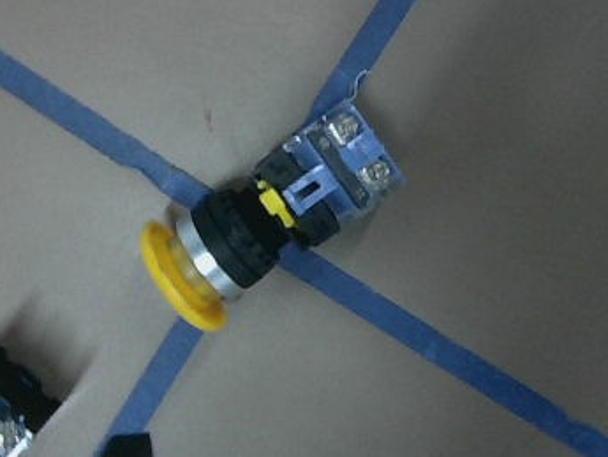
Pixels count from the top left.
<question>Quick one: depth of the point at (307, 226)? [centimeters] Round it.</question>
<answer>Looks like 23 centimeters.</answer>
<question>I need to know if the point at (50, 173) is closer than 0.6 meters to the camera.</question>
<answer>yes</answer>
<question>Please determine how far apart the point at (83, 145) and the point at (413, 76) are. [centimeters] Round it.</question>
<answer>It's about 11 centimeters.</answer>
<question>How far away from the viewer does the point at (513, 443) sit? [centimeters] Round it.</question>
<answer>Maybe 28 centimeters.</answer>
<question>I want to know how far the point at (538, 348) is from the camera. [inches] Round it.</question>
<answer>Maybe 11 inches.</answer>
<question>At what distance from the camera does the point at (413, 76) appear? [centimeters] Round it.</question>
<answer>The camera is 26 centimeters from the point at (413, 76).</answer>
